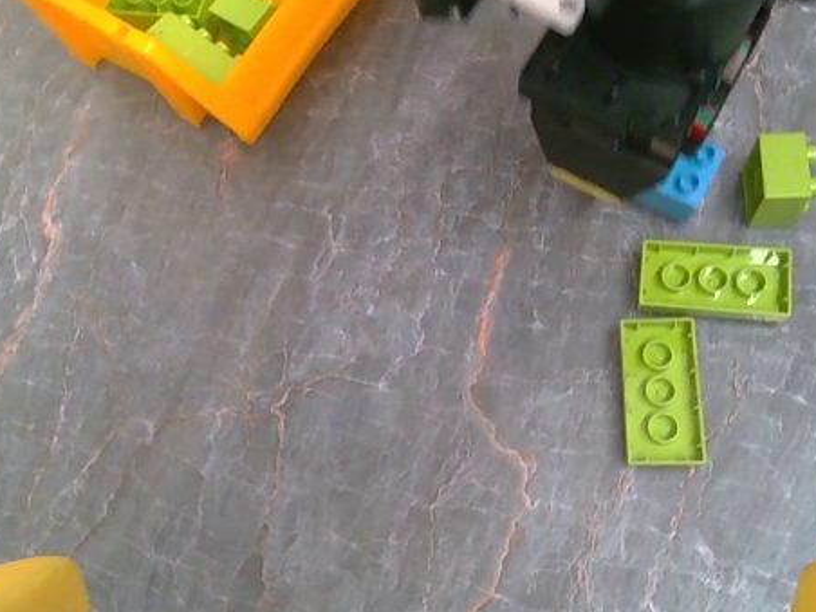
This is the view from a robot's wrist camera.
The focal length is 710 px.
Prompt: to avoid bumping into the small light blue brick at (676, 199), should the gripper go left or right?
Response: left

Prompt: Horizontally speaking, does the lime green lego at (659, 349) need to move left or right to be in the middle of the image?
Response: left

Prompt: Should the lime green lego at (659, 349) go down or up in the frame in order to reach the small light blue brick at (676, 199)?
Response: up

